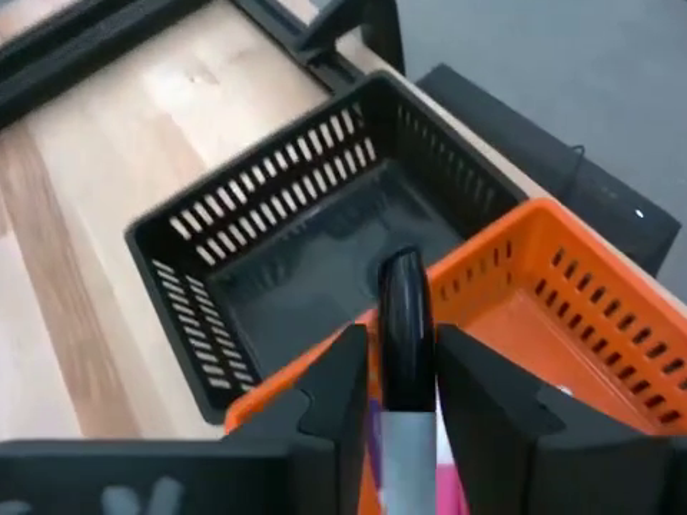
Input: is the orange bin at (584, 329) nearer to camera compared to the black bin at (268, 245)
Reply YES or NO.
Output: YES
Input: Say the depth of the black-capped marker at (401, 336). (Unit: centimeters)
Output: 9.8
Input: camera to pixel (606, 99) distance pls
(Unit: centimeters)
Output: 125.7
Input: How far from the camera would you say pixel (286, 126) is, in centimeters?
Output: 23.5
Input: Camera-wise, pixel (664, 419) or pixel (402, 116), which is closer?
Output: pixel (664, 419)
